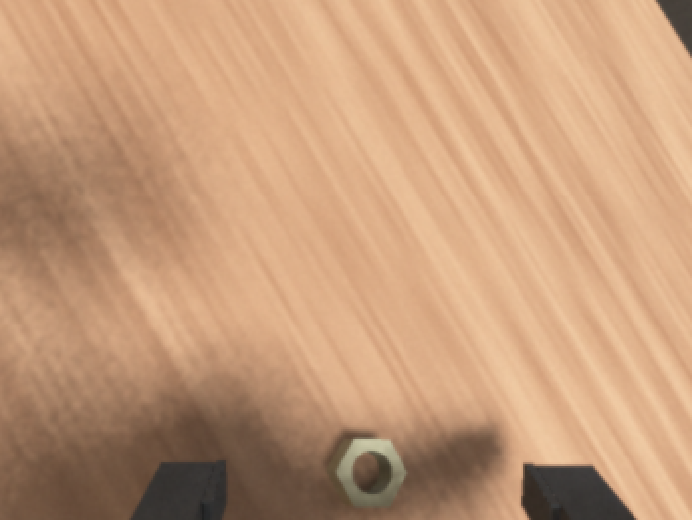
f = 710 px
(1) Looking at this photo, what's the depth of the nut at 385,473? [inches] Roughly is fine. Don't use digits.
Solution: seven inches
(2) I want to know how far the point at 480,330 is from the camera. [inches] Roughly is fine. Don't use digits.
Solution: eight inches
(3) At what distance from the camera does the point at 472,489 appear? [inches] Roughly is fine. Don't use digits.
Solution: seven inches
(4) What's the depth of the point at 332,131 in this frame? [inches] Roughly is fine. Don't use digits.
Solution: eight inches
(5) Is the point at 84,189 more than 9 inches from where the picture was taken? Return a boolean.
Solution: false
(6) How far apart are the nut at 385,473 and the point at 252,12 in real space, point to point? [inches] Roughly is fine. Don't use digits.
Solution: five inches
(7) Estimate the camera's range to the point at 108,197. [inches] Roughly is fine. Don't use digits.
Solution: seven inches
